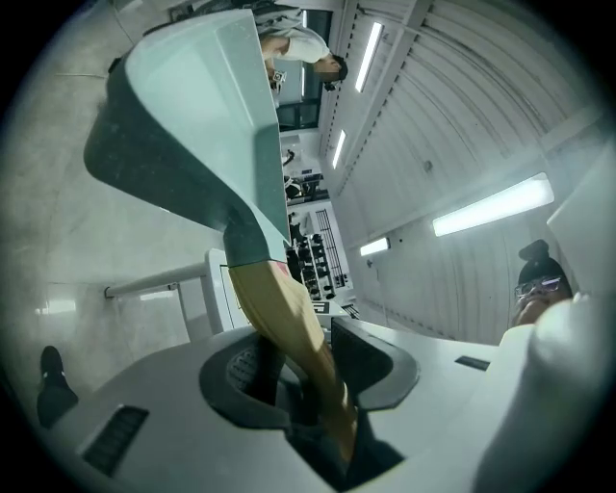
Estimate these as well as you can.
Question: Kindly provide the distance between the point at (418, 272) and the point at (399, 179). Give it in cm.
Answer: 160.6 centimetres

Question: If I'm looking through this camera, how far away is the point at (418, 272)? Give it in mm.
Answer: 2115 millimetres

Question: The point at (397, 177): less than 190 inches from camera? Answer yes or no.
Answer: yes

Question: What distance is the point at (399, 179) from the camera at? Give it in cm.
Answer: 207.9 centimetres

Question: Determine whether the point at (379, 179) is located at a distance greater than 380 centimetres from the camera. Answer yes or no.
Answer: no

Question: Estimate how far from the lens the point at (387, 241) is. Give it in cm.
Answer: 236.0 centimetres

